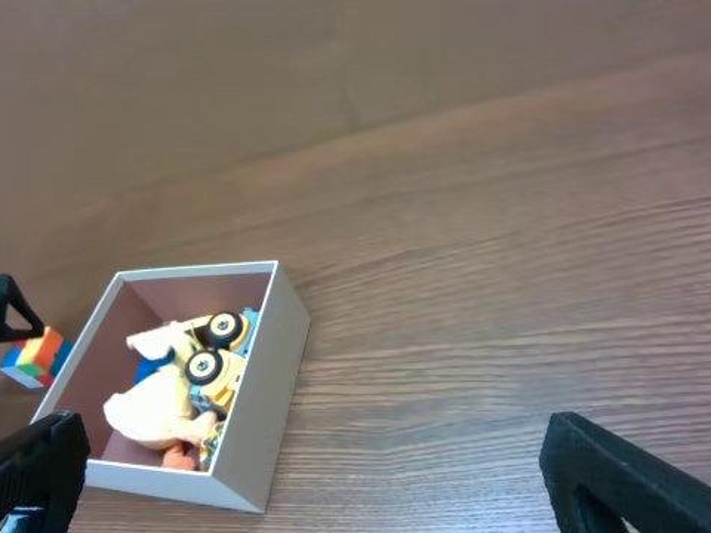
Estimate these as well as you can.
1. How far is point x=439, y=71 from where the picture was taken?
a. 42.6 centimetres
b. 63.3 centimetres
b.
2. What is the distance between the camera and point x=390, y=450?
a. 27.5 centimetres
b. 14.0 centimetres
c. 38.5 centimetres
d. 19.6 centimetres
c.
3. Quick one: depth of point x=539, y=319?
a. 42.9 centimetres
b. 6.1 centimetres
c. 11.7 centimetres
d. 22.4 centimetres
a.
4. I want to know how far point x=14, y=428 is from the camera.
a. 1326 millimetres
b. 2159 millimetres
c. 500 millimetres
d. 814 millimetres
c.
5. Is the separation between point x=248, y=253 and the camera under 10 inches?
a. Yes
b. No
b.
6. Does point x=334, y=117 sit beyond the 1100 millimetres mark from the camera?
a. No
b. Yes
a.
